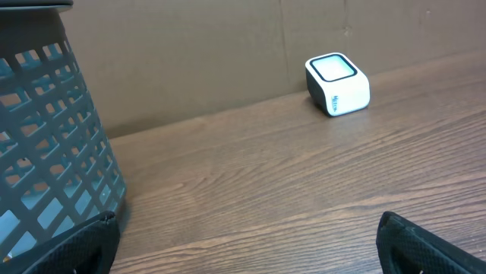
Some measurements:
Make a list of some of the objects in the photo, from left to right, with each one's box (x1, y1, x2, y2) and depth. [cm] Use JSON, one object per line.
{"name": "gray plastic basket", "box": [0, 0, 126, 259], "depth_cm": 24.0}
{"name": "white cube device", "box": [305, 53, 370, 116], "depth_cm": 46.6}

